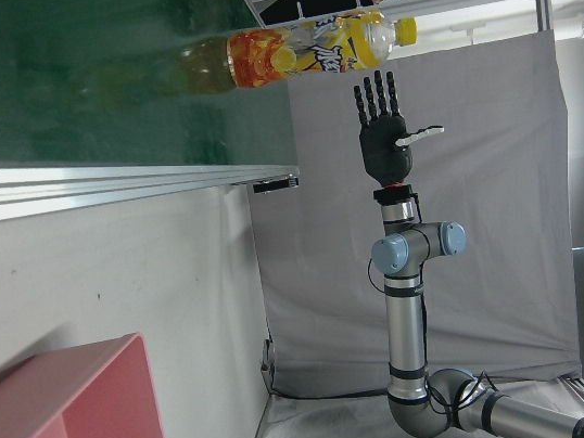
> Along the viewing direction, how far away is the point at [406, 410]?
A) 384.1 cm
B) 203.3 cm
C) 107.6 cm
C
> How big is the depth gap between the point at [252, 325] and the point at [153, 300]?
A) 113.4 cm
B) 34.4 cm
C) 62.5 cm
D) 206.0 cm
C
> Which is at a greater distance from the camera, the point at [80, 76] or the point at [62, 254]?
A) the point at [80, 76]
B) the point at [62, 254]
B
> depth from camera for the point at [532, 120]
A) 65.9 cm
B) 143.5 cm
C) 13.9 cm
D) 30.2 cm
B
> Estimate how far the point at [448, 90] lies from the point at [406, 410] in the physical scene.
A) 88.7 cm
B) 161.0 cm
C) 48.9 cm
D) 292.0 cm
A
> How much distance separates the camera from the point at [448, 90]?
A) 144.8 cm
B) 76.2 cm
A
